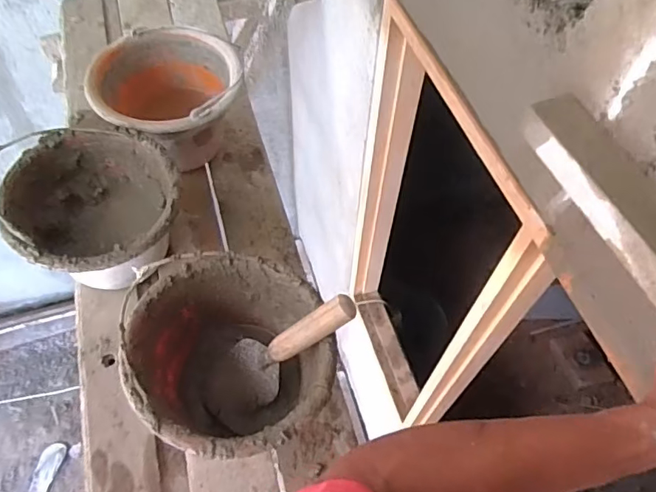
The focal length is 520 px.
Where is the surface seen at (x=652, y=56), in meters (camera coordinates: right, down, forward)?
(0.296, -0.173, 0.494)

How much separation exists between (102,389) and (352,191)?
113.1 cm

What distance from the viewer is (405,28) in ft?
3.33

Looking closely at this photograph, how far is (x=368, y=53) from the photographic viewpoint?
48.79 inches

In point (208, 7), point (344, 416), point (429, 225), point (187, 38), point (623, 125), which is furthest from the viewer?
point (429, 225)

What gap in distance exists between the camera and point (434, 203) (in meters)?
2.26

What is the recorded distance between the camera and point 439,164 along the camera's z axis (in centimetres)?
217.3

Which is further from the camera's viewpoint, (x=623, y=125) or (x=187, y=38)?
(x=187, y=38)

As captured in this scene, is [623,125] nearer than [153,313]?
Yes

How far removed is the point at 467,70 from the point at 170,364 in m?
0.63

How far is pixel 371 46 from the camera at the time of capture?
1.21 meters

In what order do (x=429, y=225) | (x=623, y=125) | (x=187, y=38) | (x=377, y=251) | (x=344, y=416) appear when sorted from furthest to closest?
(x=429, y=225), (x=377, y=251), (x=187, y=38), (x=344, y=416), (x=623, y=125)

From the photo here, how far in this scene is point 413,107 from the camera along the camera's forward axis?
1.27m

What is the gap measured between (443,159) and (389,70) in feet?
3.35

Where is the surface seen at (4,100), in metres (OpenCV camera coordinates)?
(-1.342, -0.598, 2.105)

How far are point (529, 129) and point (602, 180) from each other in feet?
0.37

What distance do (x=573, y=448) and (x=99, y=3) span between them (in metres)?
1.41

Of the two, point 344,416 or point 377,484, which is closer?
point 377,484

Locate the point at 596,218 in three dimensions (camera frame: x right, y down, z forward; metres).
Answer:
(0.268, -0.027, 0.533)

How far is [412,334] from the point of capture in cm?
244.0

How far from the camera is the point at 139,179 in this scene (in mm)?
846

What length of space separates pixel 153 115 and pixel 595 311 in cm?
82.9

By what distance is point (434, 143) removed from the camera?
2.14 meters
